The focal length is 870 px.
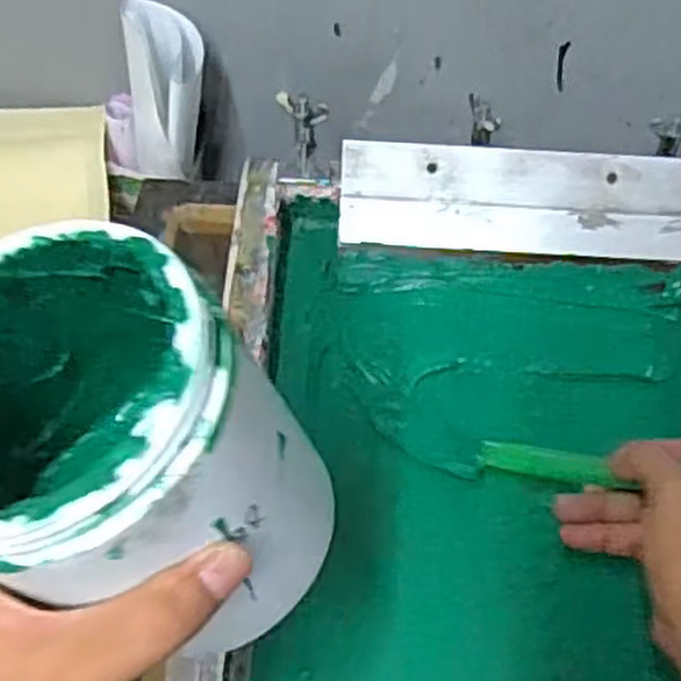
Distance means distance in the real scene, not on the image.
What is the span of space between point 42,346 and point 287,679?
0.252 meters

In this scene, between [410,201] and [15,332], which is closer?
[15,332]

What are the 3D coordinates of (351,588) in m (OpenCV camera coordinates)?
(0.006, 0.140, 0.491)

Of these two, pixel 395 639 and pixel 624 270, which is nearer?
pixel 395 639

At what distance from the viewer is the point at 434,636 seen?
1.565ft

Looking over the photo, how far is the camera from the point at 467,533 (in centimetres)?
50.2

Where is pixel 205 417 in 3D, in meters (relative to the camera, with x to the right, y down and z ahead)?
(-0.036, 0.021, 0.235)

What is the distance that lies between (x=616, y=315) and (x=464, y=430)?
136mm

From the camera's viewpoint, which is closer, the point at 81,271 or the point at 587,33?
the point at 81,271

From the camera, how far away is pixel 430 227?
1.966 feet

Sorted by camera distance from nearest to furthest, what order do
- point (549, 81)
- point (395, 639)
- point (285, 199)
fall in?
point (395, 639), point (285, 199), point (549, 81)

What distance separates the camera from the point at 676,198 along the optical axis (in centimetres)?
58.1

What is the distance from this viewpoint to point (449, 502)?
0.512 meters

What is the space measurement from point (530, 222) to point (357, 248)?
0.120 meters

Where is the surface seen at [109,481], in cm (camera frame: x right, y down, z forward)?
(-5.6, 3.5, 21.8)

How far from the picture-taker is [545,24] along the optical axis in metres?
0.675

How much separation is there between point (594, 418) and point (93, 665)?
1.271 ft

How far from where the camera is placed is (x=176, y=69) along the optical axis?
690mm

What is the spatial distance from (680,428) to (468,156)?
0.229 m

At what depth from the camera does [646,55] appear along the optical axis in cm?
69.2

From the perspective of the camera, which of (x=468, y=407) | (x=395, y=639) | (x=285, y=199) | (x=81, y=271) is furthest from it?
(x=285, y=199)

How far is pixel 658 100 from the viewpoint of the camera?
28.08 inches

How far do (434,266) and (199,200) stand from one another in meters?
0.191
